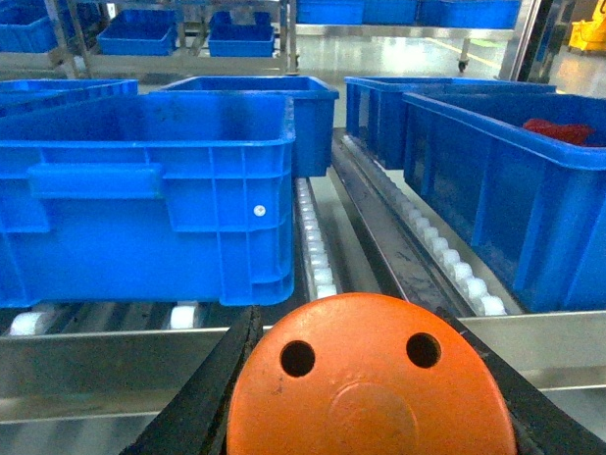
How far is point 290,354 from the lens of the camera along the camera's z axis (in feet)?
0.221

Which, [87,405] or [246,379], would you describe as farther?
[87,405]

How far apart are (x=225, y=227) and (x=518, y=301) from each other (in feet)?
1.153

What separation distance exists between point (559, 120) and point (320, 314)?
0.901 meters

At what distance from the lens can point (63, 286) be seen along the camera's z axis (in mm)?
374

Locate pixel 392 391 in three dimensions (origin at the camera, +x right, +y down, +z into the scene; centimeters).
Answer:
(1.4, 2.6, 6.2)

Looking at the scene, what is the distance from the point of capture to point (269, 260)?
0.373 metres

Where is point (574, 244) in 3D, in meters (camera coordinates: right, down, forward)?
(0.250, 0.016, 0.360)

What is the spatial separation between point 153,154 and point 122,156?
26 millimetres

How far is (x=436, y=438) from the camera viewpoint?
60 millimetres

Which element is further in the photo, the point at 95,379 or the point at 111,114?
the point at 111,114

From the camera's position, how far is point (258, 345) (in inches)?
2.69

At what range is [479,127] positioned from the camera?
46.6 centimetres

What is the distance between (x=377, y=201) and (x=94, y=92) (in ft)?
2.107

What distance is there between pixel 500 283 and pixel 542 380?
5.37 inches

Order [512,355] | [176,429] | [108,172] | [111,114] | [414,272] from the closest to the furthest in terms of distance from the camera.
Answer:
[176,429] < [108,172] < [512,355] < [414,272] < [111,114]

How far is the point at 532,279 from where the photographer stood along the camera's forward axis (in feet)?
1.281

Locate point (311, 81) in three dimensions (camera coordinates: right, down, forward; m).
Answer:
(0.021, -0.390, 1.056)

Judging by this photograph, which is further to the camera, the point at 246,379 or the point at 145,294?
the point at 145,294

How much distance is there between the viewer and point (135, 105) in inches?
27.97

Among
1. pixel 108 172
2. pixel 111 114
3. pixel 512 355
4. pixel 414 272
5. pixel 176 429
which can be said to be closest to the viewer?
pixel 176 429

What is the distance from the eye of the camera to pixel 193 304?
40.0 centimetres

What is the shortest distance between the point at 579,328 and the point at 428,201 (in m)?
0.347
